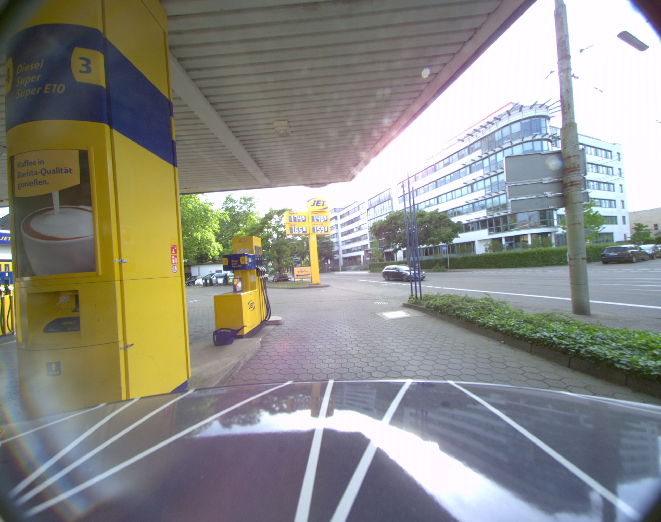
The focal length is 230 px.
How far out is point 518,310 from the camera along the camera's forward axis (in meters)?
7.68

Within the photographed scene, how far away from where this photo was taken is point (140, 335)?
7.11 ft

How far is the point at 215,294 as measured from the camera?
1860cm

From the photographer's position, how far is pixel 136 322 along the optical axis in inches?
84.3

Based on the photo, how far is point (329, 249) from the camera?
6870cm

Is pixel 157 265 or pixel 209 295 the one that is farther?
pixel 209 295

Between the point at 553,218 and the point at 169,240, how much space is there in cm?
4282

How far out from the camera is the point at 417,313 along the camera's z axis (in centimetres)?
741

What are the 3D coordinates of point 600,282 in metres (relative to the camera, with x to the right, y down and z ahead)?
(14.15, 0.99, 12.22)

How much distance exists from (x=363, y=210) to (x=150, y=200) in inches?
2706

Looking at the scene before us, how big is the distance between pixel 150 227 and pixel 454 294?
13000 mm

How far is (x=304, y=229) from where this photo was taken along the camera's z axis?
20621mm

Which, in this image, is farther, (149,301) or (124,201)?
(149,301)

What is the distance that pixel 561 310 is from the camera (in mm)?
7613

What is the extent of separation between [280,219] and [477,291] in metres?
23.0

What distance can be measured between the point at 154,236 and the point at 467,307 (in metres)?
6.92

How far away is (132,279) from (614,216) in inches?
2738

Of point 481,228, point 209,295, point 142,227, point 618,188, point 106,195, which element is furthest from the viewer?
point 618,188

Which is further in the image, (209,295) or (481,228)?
(481,228)

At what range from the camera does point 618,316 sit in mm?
6461

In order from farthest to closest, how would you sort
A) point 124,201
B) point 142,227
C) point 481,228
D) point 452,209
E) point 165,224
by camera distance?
point 452,209, point 481,228, point 165,224, point 142,227, point 124,201

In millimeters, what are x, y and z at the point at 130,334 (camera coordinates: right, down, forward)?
(-1787, 627, 2062)

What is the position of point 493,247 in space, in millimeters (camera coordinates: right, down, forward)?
(22373, -2233, 32050)
